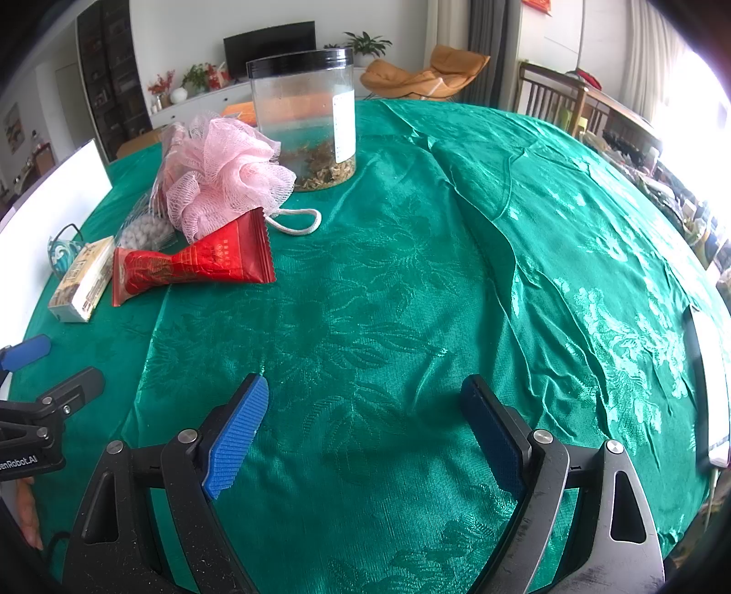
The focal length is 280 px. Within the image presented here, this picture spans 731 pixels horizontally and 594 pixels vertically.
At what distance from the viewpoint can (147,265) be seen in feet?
0.449

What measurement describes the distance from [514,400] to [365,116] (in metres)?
0.420

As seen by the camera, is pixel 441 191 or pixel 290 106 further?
pixel 441 191

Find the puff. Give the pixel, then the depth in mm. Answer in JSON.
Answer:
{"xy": [224, 174], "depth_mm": 143}

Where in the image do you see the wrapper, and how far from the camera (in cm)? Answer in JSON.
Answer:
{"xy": [192, 267], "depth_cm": 13.7}

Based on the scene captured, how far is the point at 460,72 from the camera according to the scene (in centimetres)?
144.1

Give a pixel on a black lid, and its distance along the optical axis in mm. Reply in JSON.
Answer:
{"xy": [301, 63], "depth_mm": 137}

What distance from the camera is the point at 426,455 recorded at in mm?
99

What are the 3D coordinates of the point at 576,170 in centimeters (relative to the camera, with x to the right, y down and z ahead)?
(30.8, -18.9, 28.3)

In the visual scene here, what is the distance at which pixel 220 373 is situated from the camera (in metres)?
0.122

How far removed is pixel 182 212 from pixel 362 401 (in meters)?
0.151

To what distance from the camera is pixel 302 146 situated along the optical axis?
7.49 inches

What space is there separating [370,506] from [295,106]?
0.235 metres

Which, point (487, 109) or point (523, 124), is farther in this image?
point (487, 109)

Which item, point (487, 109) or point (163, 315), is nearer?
point (163, 315)

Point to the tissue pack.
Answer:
[82, 279]

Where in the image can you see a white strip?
(711, 389)

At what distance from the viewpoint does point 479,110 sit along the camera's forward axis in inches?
17.31

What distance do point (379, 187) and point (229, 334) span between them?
162 millimetres

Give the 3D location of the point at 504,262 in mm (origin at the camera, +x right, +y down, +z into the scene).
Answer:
(87, -24, 156)

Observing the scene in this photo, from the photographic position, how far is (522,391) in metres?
0.111

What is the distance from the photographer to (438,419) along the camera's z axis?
108 mm
